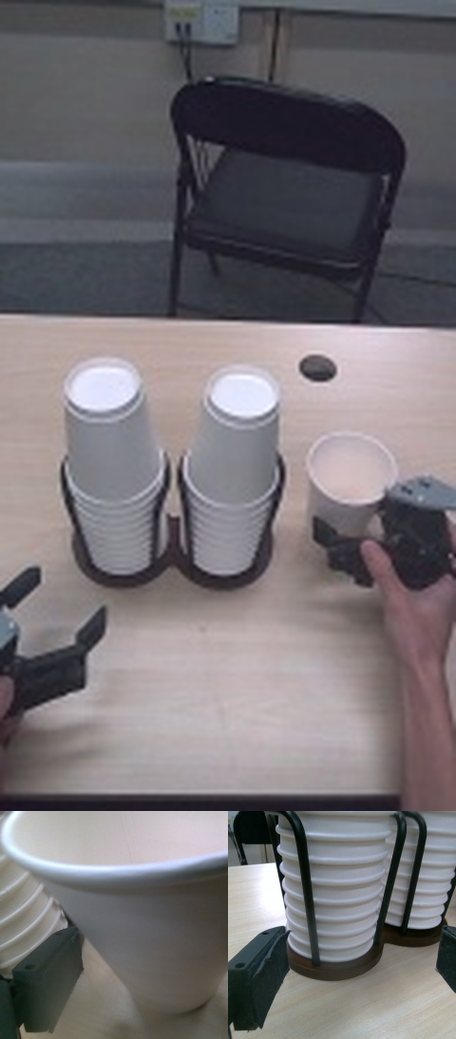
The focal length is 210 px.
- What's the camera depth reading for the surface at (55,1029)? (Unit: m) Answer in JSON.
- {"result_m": 0.130}
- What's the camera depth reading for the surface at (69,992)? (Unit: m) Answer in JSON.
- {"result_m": 0.088}
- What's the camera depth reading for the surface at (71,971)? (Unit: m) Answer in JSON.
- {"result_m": 0.087}
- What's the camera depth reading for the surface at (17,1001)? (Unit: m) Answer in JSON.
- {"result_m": 0.067}
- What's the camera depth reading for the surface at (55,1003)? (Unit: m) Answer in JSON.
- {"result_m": 0.077}
